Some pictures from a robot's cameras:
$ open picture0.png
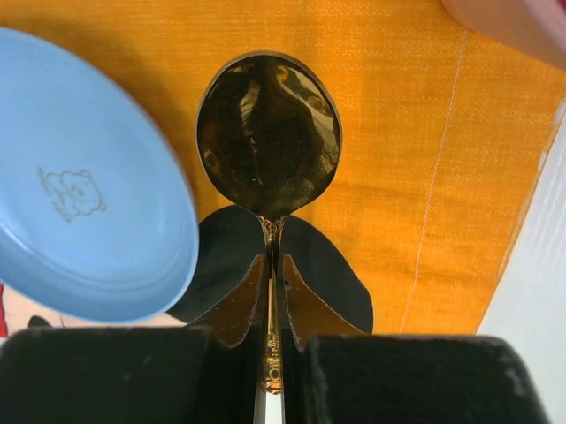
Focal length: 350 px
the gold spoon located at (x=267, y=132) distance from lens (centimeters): 10.8
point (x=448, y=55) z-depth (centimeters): 15.5
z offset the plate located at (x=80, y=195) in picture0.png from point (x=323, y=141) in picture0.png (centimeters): 12.3
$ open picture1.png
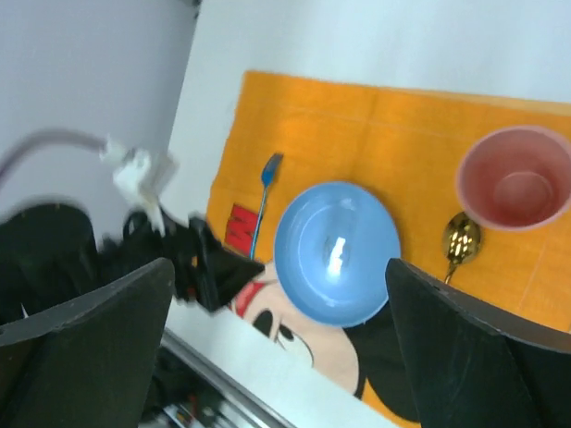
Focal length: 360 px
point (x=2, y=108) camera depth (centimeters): 62.0
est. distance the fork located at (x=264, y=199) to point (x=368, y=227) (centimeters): 19.4
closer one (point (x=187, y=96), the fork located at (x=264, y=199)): fork located at (x=264, y=199)
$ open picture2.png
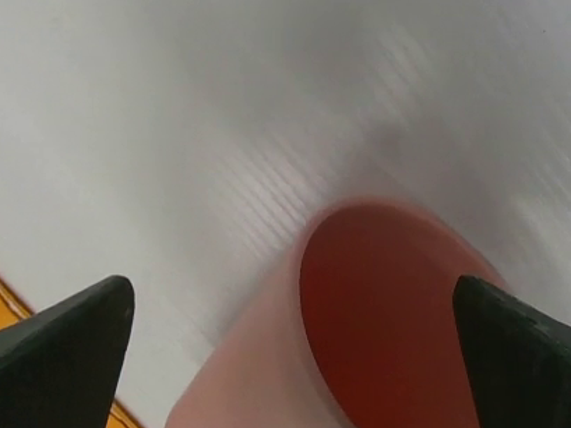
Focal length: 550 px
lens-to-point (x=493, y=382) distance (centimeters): 11.9
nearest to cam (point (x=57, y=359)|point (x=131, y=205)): point (x=57, y=359)
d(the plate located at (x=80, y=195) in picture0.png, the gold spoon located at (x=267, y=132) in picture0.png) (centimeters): 18.4
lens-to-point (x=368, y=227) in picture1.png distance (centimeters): 49.3
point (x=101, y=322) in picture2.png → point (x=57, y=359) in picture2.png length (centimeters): 2.2
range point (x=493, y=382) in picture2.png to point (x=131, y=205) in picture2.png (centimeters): 15.7
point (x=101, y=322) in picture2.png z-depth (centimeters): 12.5
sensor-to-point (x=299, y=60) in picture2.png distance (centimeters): 16.9
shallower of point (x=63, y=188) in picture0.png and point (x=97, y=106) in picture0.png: point (x=97, y=106) in picture0.png
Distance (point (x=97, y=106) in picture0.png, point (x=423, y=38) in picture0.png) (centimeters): 17.3
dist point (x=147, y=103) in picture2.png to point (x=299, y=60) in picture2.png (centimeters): 6.2
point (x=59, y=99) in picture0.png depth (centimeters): 19.9
